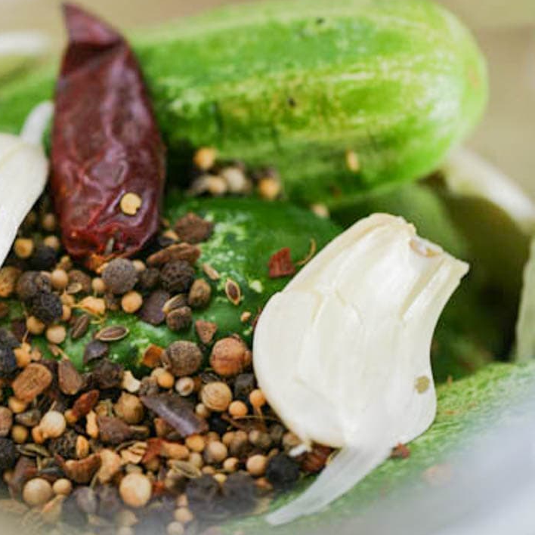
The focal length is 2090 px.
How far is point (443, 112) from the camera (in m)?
0.272
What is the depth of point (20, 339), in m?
0.249
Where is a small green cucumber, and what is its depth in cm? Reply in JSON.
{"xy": [235, 100], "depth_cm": 27.5}
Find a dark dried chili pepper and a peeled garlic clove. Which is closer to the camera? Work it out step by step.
Dark dried chili pepper: at (104, 143), depth ≈ 26.3 cm
Peeled garlic clove: at (354, 347), depth ≈ 23.7 cm
Comparison: 23.7 < 26.3
Closer: peeled garlic clove
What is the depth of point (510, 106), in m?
0.294
